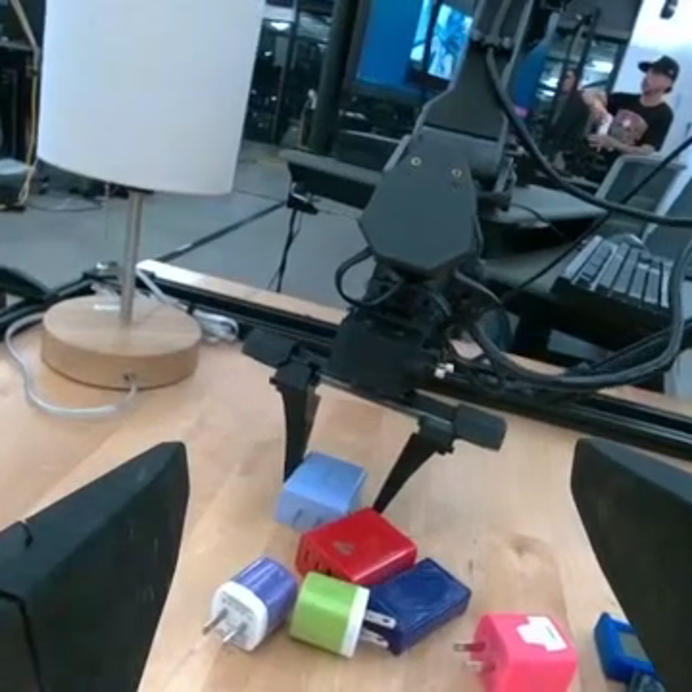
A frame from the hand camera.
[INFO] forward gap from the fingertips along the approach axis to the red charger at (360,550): 196 mm
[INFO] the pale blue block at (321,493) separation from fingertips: 297 mm
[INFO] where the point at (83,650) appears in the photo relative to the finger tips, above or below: below
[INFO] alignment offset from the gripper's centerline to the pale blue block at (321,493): left 10 mm, down 165 mm
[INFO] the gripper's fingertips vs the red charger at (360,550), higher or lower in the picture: higher
